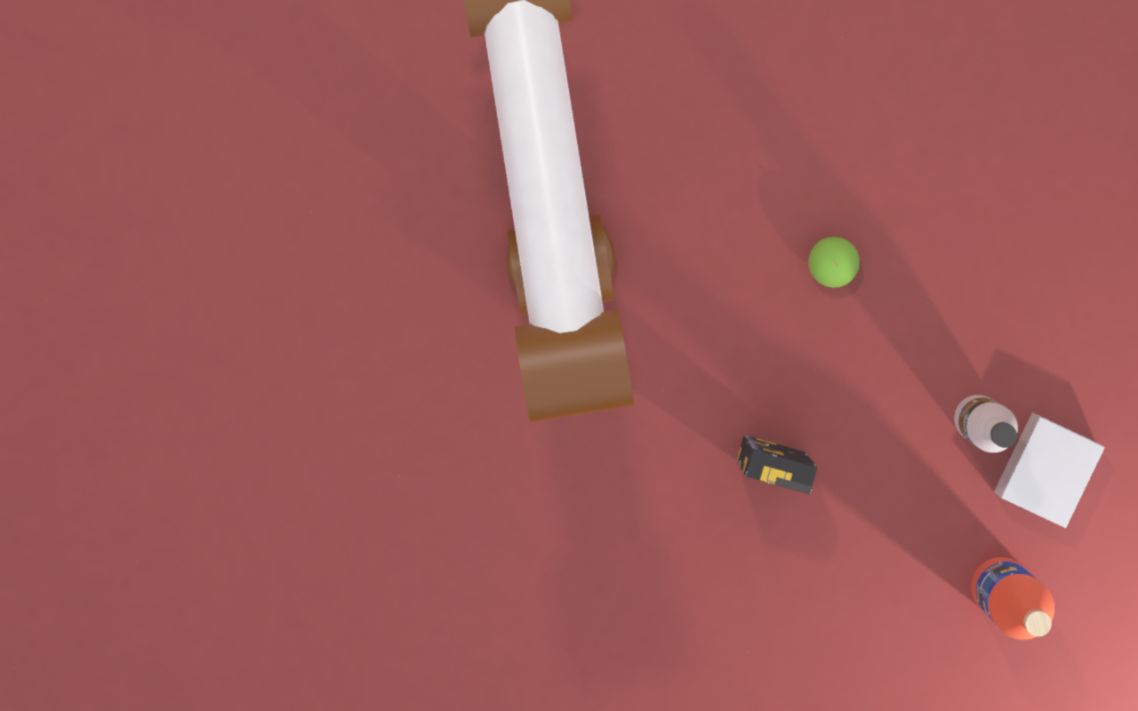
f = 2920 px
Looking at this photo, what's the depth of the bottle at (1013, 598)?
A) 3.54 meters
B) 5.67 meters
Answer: A
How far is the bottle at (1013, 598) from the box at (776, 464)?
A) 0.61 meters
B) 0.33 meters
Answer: B
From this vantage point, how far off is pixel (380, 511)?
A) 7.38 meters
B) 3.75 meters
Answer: B
